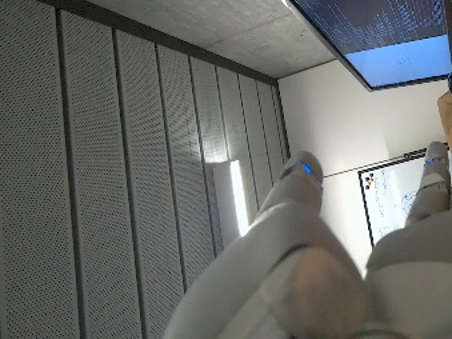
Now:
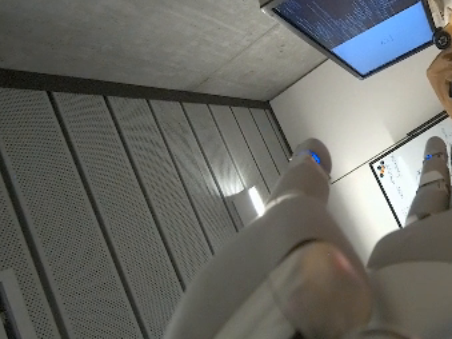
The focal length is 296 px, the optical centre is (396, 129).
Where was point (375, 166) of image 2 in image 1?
[363, 176]
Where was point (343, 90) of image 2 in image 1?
[352, 91]
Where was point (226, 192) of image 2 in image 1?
[207, 159]
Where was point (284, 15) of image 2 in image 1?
[302, 8]
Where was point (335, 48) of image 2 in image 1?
[349, 54]
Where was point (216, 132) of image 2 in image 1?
[216, 96]
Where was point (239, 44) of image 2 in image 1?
[261, 17]
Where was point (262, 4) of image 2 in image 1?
out of view
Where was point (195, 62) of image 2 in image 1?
[213, 21]
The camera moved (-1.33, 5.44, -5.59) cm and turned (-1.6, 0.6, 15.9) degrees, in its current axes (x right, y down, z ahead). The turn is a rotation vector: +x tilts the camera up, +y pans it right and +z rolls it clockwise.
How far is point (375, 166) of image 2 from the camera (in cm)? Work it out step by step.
Match in image 1: (363, 176)
Lens distortion: small
Without the rotation = (363, 176) rotated by (1.6, -0.6, -15.9) degrees = (373, 175)
Parallax in y = 175 − 166 = 9 px, too small to triangulate
Estimated depth ≈ 218.4 cm
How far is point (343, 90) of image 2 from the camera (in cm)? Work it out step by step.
Match in image 1: (352, 91)
Lens distortion: small
Without the rotation = (352, 91) rotated by (1.6, -0.6, -15.9) degrees = (339, 97)
Parallax in y = 97 − 90 = 7 px, too small to triangulate
Estimated depth ≈ 246.4 cm
